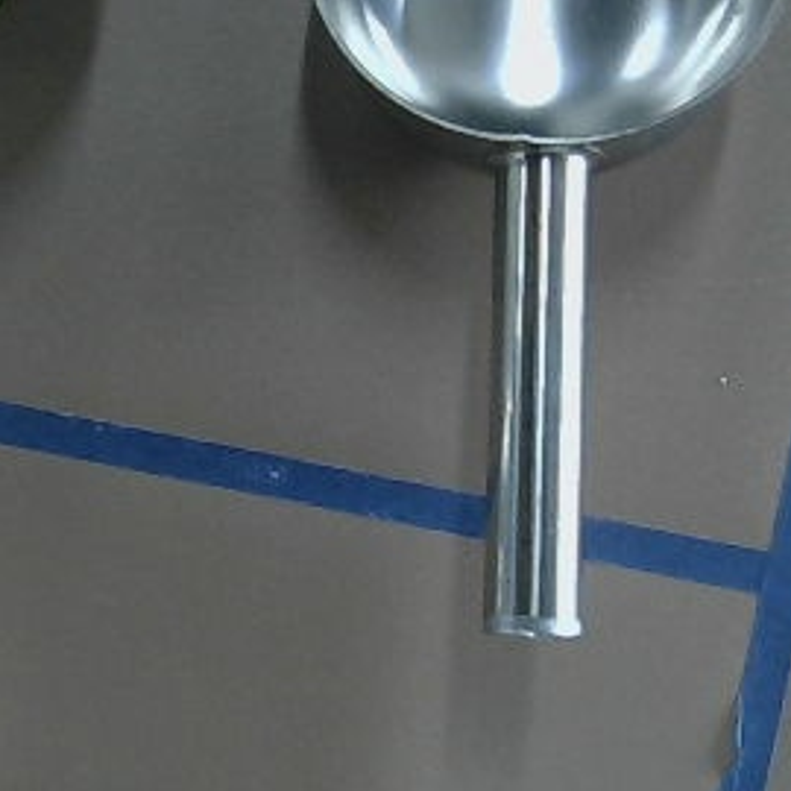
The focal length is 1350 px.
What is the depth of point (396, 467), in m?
0.31
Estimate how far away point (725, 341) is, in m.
0.31
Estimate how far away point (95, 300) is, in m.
0.32
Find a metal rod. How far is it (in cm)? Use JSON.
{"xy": [534, 546], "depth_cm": 25.6}
